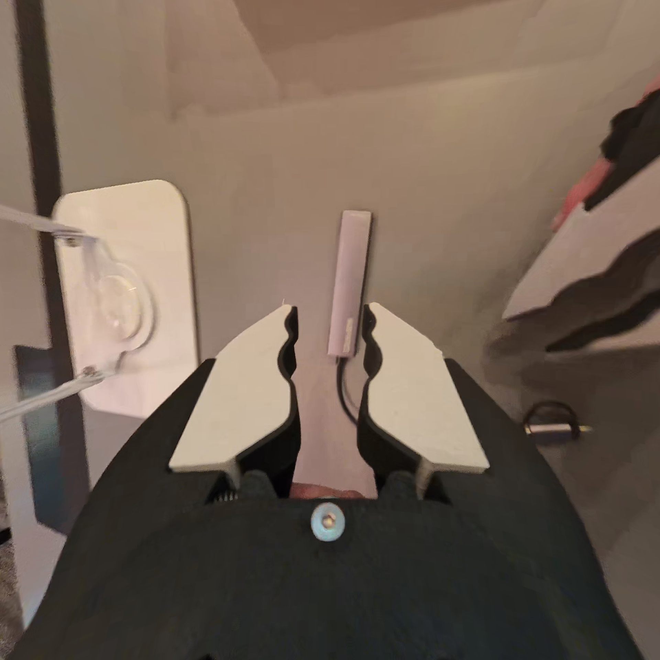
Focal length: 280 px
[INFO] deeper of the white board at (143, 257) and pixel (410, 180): The white board at (143, 257)
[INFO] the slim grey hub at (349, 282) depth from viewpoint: 0.203 meters
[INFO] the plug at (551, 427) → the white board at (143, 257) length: 0.347 meters
